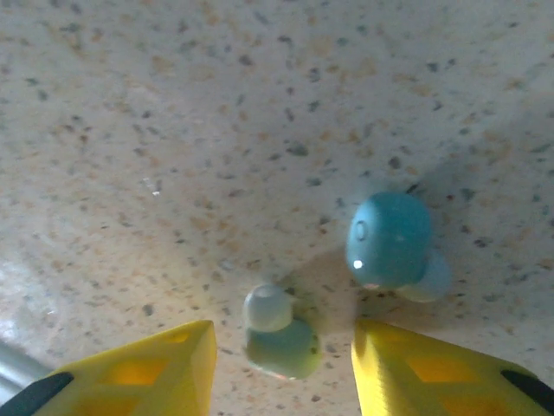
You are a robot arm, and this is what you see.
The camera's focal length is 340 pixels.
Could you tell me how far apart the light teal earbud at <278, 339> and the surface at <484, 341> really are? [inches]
2.1in
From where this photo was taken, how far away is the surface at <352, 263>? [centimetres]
7.1cm
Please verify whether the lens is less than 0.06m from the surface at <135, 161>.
No
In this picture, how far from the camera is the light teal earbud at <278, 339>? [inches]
3.6in
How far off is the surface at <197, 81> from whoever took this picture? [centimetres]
7.1cm
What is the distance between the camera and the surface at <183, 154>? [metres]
0.079m
